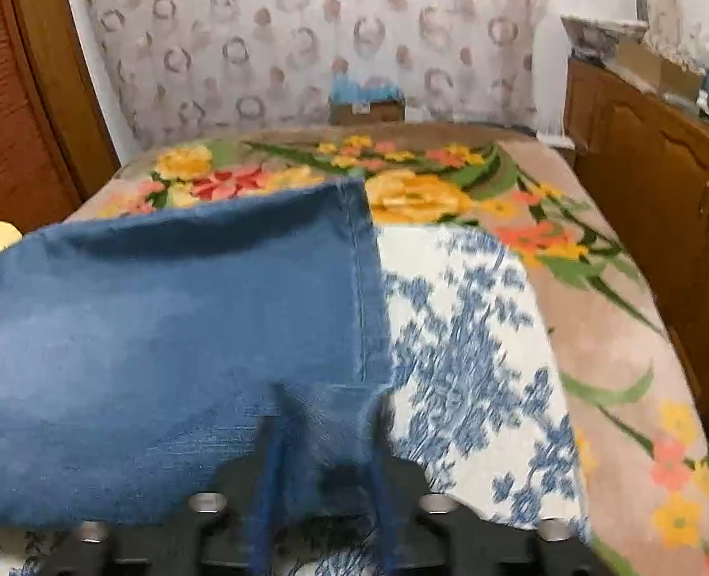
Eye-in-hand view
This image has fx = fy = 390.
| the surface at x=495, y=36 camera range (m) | 1.5 |
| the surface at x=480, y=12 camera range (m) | 1.4 |
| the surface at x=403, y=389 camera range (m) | 0.2 |
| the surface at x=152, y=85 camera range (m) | 1.7 |
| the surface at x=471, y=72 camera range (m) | 1.6 |
